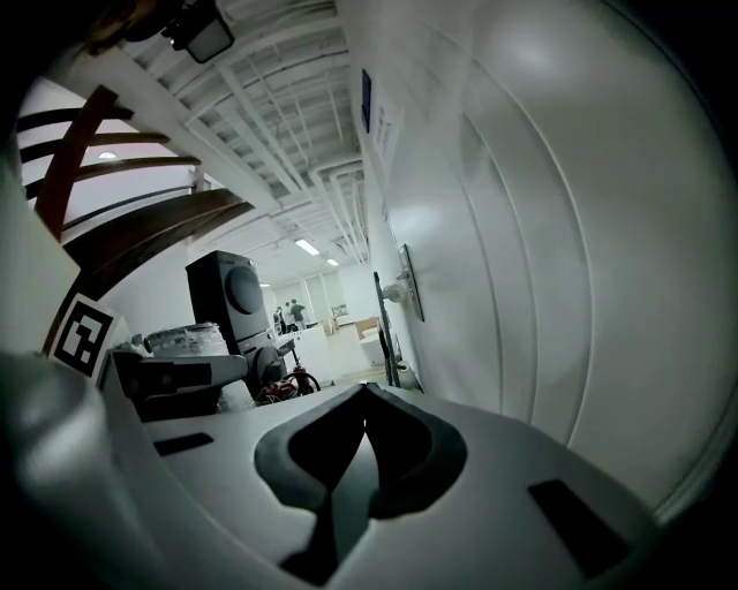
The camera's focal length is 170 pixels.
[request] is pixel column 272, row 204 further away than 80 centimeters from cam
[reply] Yes
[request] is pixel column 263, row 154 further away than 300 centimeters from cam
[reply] No
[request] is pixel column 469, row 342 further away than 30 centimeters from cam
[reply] Yes
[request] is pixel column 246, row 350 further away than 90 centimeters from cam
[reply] Yes
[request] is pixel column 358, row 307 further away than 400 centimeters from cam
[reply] Yes
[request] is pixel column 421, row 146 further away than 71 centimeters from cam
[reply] No
